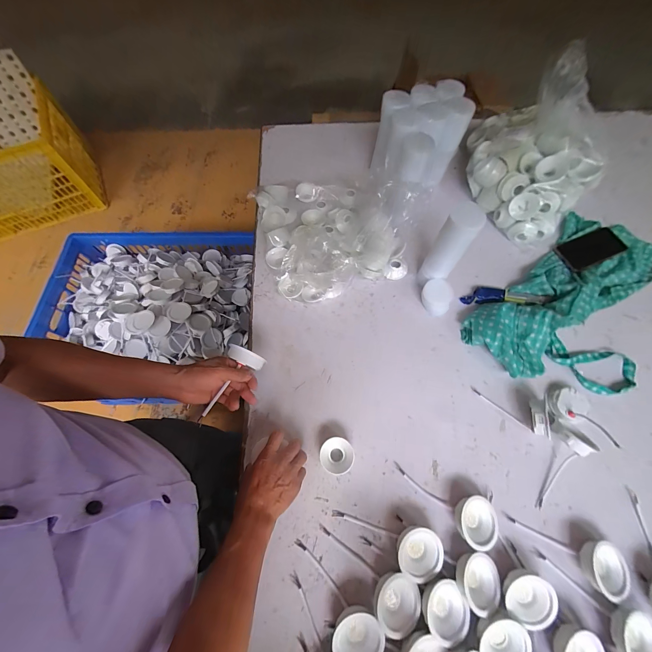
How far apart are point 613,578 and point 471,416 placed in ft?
0.92

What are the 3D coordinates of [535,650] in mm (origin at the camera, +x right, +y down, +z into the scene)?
(308, 476, 411)

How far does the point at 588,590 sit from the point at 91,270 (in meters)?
1.69

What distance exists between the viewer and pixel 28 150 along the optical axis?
1397mm

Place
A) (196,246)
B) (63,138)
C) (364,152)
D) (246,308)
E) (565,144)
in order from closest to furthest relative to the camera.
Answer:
1. (565,144)
2. (364,152)
3. (246,308)
4. (196,246)
5. (63,138)

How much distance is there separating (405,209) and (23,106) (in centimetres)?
248.4

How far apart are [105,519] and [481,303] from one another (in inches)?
26.87

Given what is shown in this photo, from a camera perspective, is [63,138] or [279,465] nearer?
[279,465]

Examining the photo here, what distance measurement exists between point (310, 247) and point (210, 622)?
1.817 ft

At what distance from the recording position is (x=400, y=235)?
663mm

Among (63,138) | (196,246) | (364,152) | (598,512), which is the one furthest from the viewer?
(63,138)

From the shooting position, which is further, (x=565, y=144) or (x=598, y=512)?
(x=565, y=144)

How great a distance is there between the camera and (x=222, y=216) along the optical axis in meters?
1.80

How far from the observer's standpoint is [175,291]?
0.96 meters

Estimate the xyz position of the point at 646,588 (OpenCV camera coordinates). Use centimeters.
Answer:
(49.7, 40.6, 43.4)

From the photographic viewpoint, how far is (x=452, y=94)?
23.39 inches

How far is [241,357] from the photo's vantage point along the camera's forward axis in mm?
472

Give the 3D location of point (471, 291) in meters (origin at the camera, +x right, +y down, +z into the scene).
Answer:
(0.331, -0.079, 0.637)

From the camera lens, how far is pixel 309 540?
46.1 centimetres

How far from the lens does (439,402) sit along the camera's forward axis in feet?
1.79

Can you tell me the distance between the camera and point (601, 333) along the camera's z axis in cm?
59.7

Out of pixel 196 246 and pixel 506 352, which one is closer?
pixel 506 352

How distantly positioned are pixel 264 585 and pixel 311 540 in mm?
93
